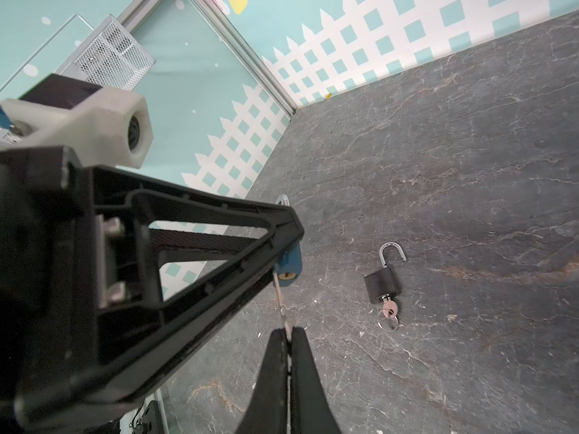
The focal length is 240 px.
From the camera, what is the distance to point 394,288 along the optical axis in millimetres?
257

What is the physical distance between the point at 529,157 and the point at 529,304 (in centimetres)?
13.9

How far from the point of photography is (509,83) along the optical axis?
0.29 meters

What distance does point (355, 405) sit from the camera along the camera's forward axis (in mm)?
239

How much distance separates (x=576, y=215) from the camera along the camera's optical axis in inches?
7.75

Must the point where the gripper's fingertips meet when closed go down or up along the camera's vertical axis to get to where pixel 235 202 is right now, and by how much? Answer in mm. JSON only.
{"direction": "up", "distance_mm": 53}

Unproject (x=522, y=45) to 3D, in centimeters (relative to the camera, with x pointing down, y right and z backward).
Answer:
(-20.7, 30.1, -30.5)

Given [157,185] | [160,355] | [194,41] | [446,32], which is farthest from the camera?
[194,41]

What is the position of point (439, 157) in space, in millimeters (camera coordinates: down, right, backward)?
(-72, 192, -309)

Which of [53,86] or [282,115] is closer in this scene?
[53,86]

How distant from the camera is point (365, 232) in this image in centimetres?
33.0

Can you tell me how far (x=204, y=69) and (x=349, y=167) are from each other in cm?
48.6

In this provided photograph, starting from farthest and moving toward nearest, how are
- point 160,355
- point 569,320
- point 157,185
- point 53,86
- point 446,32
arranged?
point 446,32 → point 569,320 → point 53,86 → point 157,185 → point 160,355

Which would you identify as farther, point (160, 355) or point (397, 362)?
point (397, 362)

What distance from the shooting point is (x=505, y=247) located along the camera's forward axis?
218mm

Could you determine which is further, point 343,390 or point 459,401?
point 343,390

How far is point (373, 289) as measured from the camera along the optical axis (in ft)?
0.89

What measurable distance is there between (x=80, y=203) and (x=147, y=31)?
681mm

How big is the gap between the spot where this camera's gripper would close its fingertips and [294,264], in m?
0.03

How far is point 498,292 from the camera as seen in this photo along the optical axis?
20.8 centimetres

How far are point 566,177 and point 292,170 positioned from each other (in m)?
0.42

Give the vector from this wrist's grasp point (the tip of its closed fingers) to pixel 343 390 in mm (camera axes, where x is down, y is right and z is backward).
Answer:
(118, 56, -157)

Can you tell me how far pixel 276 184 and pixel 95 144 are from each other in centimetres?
46.1

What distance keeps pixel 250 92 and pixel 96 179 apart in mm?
722

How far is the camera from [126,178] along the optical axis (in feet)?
0.28

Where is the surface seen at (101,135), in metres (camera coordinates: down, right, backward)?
(-0.038, -0.093, -0.118)

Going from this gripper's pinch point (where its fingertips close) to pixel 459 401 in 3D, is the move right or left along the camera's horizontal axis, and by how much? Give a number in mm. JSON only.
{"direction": "right", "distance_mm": 133}
